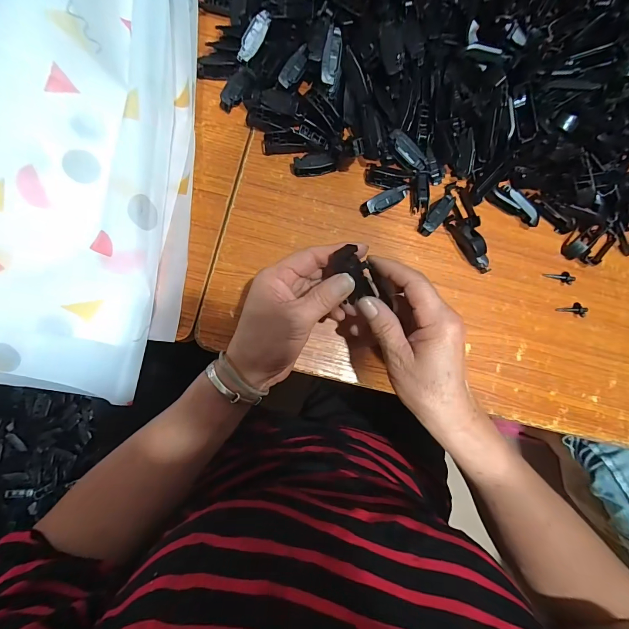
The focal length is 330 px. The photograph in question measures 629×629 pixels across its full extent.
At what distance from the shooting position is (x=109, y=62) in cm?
31.6

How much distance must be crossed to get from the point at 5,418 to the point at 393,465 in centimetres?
77.2

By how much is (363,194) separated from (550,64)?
0.249 metres

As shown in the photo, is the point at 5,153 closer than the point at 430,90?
Yes

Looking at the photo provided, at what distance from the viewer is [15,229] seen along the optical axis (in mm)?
295

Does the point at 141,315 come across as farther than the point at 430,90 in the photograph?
No

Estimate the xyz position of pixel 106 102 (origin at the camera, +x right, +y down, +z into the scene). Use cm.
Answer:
(-20.2, -20.6, 31.6)

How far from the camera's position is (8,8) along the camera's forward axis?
273 mm

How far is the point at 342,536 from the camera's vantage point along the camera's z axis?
0.728 ft

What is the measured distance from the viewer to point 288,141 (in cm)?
34.5

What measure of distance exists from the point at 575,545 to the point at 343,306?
261 mm

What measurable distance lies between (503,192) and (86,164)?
42.8 centimetres

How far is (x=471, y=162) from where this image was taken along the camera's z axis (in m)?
0.355

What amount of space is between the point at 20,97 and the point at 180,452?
13.32 inches

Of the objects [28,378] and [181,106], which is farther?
[181,106]

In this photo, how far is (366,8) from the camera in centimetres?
31.2

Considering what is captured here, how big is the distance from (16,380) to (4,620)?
0.211 m

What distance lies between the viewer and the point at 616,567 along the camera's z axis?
25.3 cm

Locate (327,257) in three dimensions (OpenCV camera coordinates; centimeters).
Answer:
(1.1, -4.8, 27.5)

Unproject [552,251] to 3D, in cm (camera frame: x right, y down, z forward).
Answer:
(26.7, -7.1, 36.4)

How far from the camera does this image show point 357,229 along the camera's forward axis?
13.85 inches
